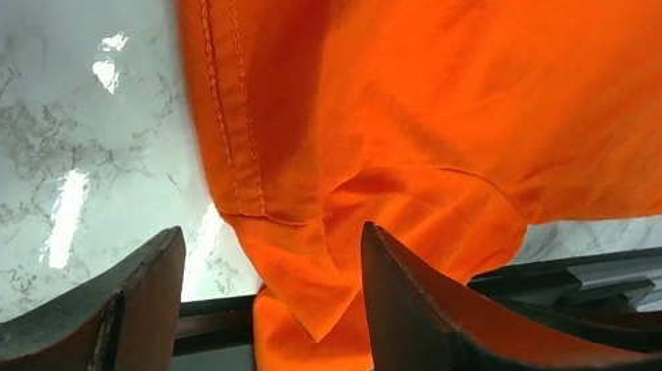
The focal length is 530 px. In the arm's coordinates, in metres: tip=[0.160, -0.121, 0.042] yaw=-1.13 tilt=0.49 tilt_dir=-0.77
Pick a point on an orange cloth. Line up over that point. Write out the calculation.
Orange cloth: pixel (443, 38)
Where the gripper would land: (235, 185)
Gap right in the picture ~ 0.082 m
Gap up in the picture ~ 0.029 m
Picture right, in the arm's axes = (cos(yaw), sin(yaw)) = (cos(-1.13), sin(-1.13)) = (0.427, -0.904)
Picture up, in the arm's axes = (-sin(yaw), cos(yaw)) = (0.904, 0.427)
Move = gap right * picture right + gap up * picture up = 0.082 * (0.427, -0.904) + 0.029 * (0.904, 0.427) = (0.061, -0.062) m
Target = tip + move = (0.160, -0.121) + (0.061, -0.062) = (0.221, -0.183) m
Distance to move = sqrt(0.061**2 + (-0.062)**2) = 0.087 m
Lined up before moving (within 0.02 m)? 0.087 >= 0.02, so no
